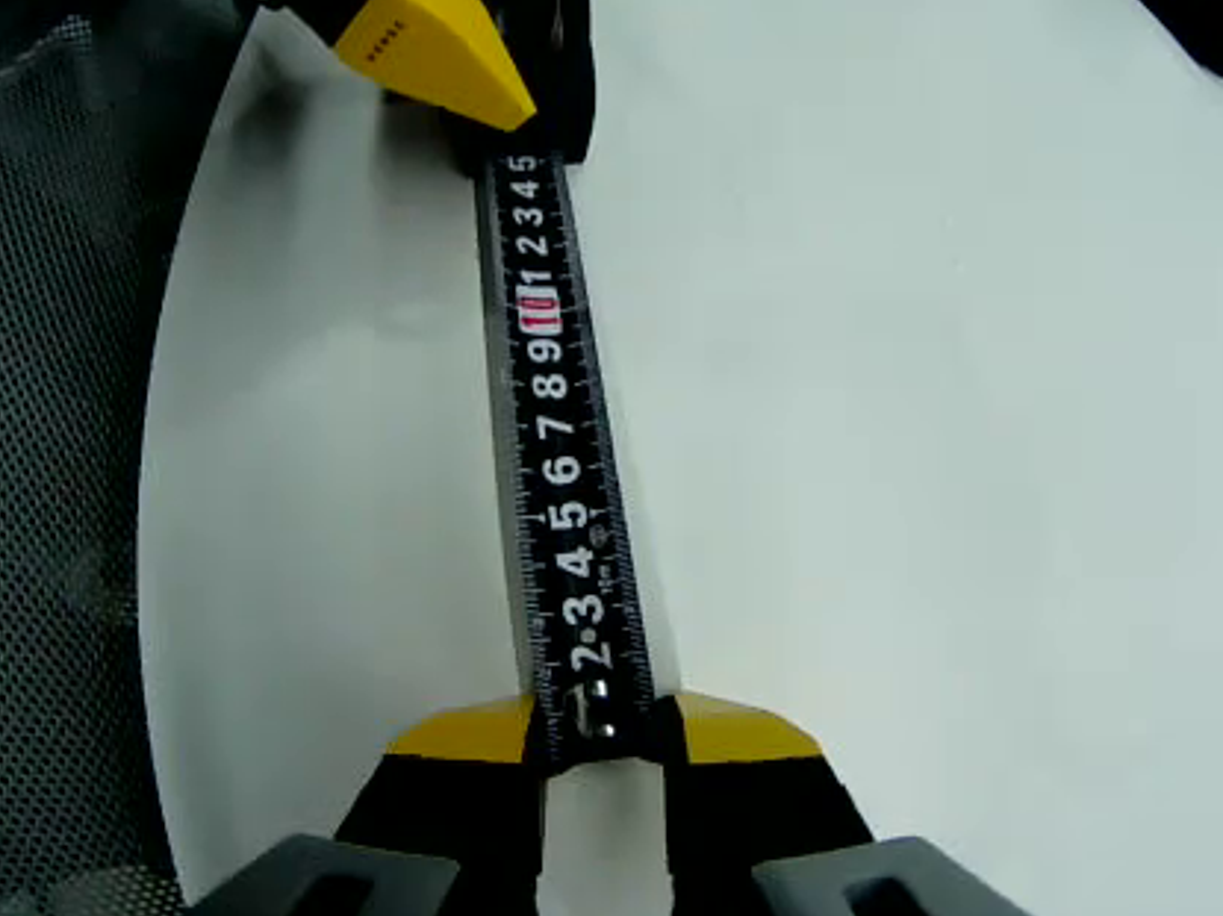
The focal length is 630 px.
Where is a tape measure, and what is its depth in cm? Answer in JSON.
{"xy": [567, 528], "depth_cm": 12.5}
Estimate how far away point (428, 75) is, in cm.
12.4
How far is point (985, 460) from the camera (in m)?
0.14
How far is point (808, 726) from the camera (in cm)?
12.0
